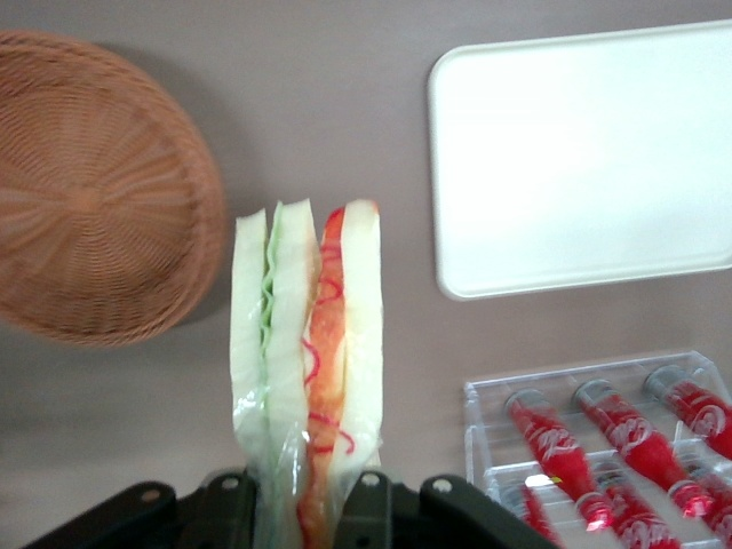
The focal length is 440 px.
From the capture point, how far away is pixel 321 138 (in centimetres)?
45.8

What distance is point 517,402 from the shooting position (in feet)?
1.89

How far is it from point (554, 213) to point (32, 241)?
1.846 feet

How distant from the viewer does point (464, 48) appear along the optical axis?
43.4cm

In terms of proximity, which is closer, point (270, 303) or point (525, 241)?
point (270, 303)

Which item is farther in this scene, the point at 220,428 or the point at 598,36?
the point at 220,428

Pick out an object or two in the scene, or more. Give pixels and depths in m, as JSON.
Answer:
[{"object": "sandwich", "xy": [307, 356], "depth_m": 0.119}, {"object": "basket", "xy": [93, 219], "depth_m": 0.456}, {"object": "tray", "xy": [583, 160], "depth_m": 0.480}]

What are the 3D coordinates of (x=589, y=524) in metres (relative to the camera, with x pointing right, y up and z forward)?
(0.222, -0.246, 0.443)

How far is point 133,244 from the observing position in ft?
1.54

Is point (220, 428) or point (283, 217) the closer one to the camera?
point (283, 217)

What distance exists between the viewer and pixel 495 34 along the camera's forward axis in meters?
0.43

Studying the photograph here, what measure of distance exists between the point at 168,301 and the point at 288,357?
0.40 metres

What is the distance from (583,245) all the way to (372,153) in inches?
10.52

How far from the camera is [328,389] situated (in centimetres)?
11.7

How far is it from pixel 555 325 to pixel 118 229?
514mm

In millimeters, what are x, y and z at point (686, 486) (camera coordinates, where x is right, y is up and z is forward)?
(314, -204, 437)

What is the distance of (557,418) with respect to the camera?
547mm

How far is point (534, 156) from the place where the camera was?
1.558ft
